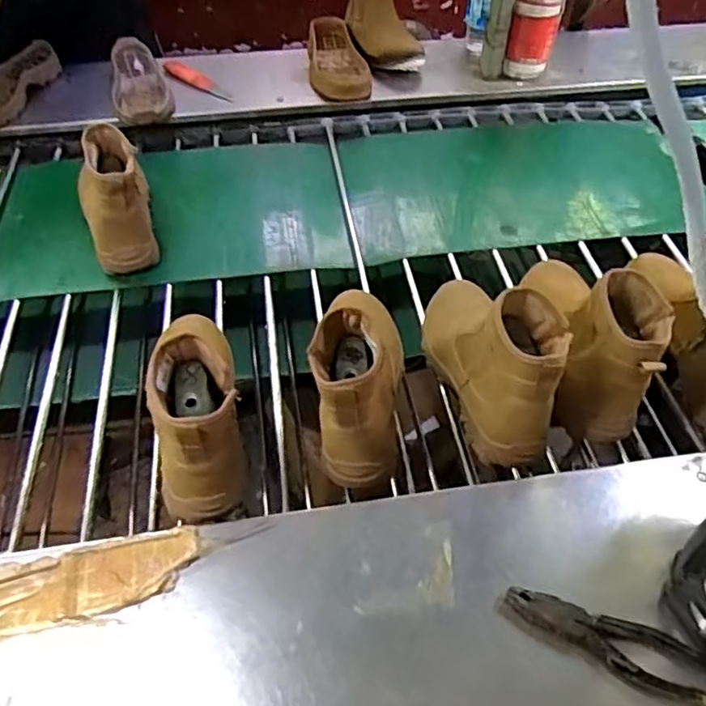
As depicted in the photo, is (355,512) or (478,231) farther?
(478,231)

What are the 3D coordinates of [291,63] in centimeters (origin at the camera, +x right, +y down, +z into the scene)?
(-14.5, -67.9, 148.0)

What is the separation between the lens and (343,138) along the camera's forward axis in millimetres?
1266

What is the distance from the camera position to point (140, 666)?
56.0cm

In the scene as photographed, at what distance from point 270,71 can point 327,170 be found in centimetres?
43.9

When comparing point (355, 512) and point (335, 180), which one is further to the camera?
point (335, 180)

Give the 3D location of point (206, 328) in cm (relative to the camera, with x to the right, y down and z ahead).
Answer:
(-19.2, -3.2, 82.7)

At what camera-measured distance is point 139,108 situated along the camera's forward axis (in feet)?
3.98

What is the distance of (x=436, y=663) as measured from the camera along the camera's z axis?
0.56 m

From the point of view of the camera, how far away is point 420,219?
106.1 centimetres

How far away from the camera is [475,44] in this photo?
142.0cm

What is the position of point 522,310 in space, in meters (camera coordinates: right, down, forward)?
(0.184, -0.046, 0.685)

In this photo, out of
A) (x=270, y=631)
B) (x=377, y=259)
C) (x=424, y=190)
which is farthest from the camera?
(x=424, y=190)

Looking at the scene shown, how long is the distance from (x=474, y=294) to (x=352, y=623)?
0.43 m

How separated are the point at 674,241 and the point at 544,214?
0.702 ft

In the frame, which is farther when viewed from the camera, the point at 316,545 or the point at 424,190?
the point at 424,190

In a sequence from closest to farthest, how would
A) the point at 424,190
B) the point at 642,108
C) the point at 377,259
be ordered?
1. the point at 377,259
2. the point at 424,190
3. the point at 642,108

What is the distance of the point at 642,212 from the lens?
1137 millimetres

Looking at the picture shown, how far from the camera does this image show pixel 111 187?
851 millimetres

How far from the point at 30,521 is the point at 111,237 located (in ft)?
1.60

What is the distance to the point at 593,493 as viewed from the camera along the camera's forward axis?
680 millimetres

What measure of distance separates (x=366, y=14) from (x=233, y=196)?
59.8cm

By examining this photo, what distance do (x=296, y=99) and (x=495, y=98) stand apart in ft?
1.39
